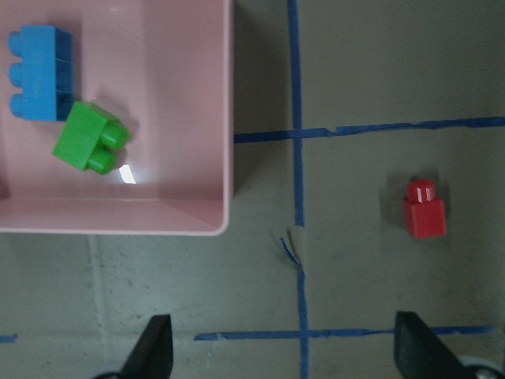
I need to move sideways to line up with the green block located at 91,130, and the move is 18.0 cm to the left.
Seen from the wrist camera, the green block located at 91,130 sits off the gripper axis vertically, at 9.4 cm up.
Your fingertips get to the blue block located at 43,74 if you move the hand 22.7 cm to the left, 15.0 cm up and 22.9 cm forward.
Depth aside, aligning with the red block located at 423,208 needs a move of 16.0 cm to the right and 1.4 cm up.
Along the tool axis, the green block located at 91,130 sits beyond the tool tip by 23.0 cm.
The forward offset of the red block located at 423,208 from the gripper's fingertips along the gripper's axis is 21.7 cm.
